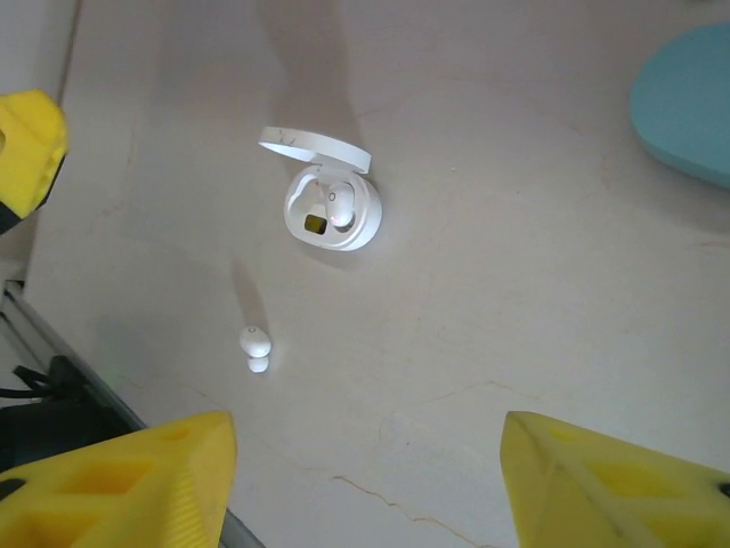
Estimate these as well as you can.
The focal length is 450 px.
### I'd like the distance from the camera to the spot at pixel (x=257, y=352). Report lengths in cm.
25.9

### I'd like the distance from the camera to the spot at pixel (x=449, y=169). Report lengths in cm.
20.7

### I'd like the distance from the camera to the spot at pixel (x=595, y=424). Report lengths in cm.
16.2

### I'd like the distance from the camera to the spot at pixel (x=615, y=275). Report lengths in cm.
16.2

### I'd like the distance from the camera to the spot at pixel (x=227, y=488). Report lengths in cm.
9.1

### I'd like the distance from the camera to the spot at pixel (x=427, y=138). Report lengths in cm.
21.6

